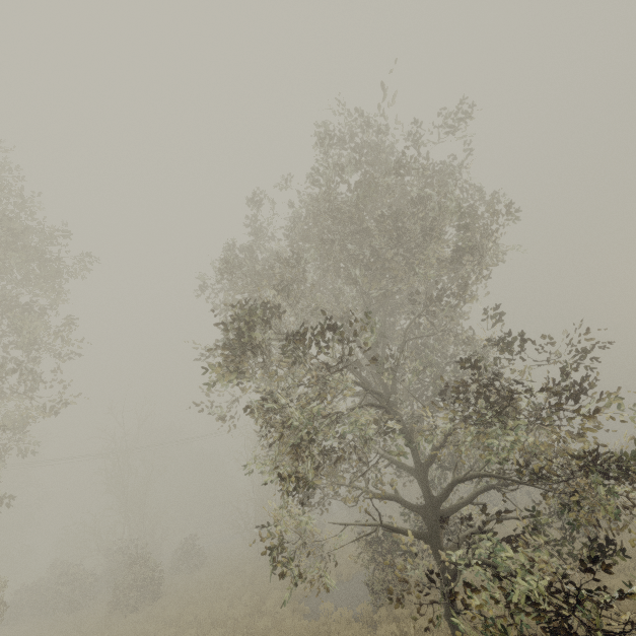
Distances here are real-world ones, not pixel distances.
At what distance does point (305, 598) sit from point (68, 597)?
56.0 feet

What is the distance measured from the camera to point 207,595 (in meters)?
18.6

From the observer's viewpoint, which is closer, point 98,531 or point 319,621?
point 319,621

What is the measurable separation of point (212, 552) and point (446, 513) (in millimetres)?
34110

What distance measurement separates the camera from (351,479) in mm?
11427

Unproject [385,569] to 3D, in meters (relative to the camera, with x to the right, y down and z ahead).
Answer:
(2.67, 9.83, 12.62)

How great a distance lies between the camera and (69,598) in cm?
2106

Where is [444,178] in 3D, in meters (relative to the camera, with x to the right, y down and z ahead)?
(4.02, -4.43, 10.31)

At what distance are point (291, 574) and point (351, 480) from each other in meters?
4.51

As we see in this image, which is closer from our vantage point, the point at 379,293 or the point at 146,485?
the point at 379,293

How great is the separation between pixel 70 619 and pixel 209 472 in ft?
110

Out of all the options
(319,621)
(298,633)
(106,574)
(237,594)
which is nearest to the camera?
(298,633)

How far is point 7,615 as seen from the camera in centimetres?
2226

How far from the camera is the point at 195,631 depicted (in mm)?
13734

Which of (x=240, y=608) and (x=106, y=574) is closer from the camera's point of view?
(x=240, y=608)

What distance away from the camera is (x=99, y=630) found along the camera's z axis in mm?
16624

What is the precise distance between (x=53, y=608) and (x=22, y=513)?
24.5 m

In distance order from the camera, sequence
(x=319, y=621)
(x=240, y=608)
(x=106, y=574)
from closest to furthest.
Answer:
(x=319, y=621) < (x=240, y=608) < (x=106, y=574)

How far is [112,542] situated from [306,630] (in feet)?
77.6

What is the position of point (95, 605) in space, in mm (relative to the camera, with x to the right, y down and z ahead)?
(-14640, 18937, 21272)
